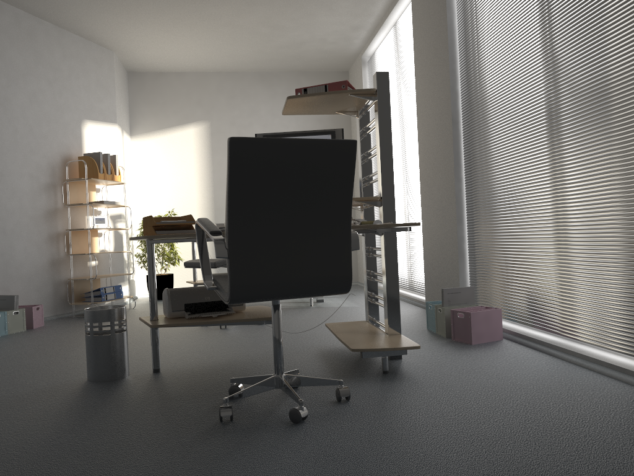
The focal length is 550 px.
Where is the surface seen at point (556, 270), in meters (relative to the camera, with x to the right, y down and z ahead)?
(1.31, 0.18, 2.99)

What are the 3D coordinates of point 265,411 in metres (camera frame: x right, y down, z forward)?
(-0.20, 0.69, 2.19)

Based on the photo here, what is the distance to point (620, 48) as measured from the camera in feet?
7.94

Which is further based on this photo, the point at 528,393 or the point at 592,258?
the point at 592,258

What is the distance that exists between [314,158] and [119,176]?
4480 millimetres

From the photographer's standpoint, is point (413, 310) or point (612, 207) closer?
point (612, 207)

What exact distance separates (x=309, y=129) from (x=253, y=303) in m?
2.84

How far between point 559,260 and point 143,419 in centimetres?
223

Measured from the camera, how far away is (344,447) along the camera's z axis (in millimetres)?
1783

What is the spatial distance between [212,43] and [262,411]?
5207mm

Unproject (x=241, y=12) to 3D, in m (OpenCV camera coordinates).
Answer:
(-0.77, -2.28, 5.55)

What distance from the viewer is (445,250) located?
4407 mm

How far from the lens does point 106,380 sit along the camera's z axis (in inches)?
110

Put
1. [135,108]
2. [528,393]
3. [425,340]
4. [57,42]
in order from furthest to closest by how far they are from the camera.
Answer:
1. [135,108]
2. [57,42]
3. [425,340]
4. [528,393]

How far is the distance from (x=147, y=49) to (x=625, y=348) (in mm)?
5918

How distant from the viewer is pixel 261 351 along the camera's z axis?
3387 millimetres

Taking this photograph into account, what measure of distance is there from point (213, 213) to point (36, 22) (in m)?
3.03

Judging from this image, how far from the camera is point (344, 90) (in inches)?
117

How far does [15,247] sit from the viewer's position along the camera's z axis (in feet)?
16.7

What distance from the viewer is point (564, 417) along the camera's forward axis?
1.96 m

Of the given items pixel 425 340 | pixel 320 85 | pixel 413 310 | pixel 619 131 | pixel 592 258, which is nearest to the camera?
pixel 619 131

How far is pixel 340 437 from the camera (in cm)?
187
